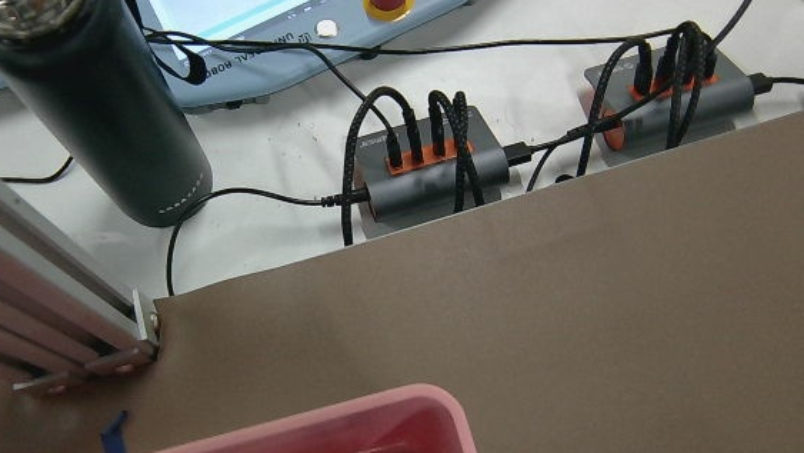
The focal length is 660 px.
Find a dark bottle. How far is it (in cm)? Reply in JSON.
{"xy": [56, 29], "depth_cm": 30.2}
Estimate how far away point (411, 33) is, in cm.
51.4
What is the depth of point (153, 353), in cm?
32.6
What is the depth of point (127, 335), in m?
0.295
